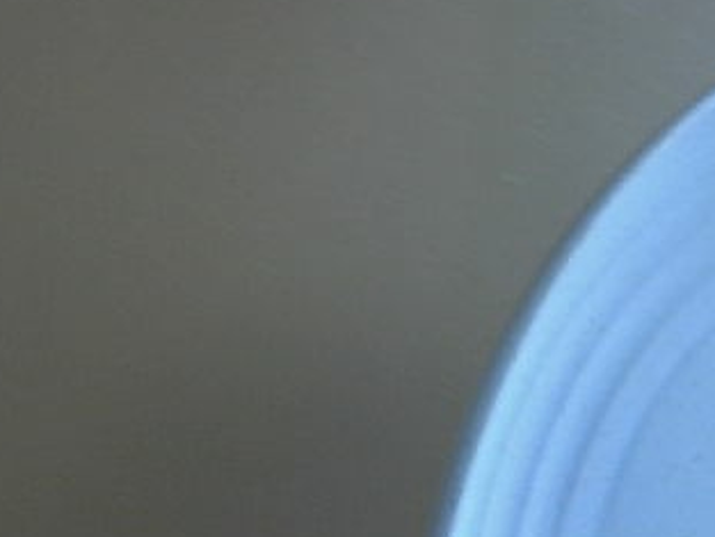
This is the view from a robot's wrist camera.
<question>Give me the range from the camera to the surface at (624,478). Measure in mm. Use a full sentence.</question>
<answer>The depth of the surface at (624,478) is 185 mm.</answer>
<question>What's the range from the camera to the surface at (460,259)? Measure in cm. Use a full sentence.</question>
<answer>The camera sees the surface at (460,259) at a depth of 24.4 cm.</answer>
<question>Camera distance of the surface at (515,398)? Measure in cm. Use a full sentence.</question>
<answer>Seen from the camera, the surface at (515,398) lies at a depth of 16.7 cm.</answer>
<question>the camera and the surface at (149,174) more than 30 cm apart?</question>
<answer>no</answer>
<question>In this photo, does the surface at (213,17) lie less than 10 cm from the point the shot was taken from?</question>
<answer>no</answer>
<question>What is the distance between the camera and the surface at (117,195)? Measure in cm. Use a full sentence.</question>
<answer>Along the camera's viewing axis, the surface at (117,195) is 22.1 cm out.</answer>
